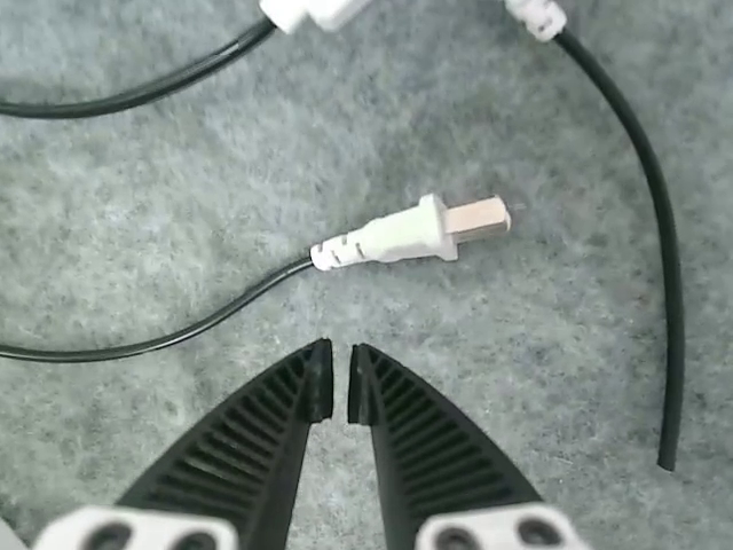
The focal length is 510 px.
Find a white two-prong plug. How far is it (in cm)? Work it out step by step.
Position in the image: (395, 240)
Edges: (340, 235), (510, 221)
Apparent span = √((510 − 340)² + (235 − 221)²) = 171 px
Real span ≈ 4.7 cm
Depth = focal length × real span ÷ apparent span = 510 × 4.7 ÷ 171 = 14.0 cm
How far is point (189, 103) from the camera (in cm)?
14.7
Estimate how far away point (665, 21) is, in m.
0.135
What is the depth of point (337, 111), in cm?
14.5
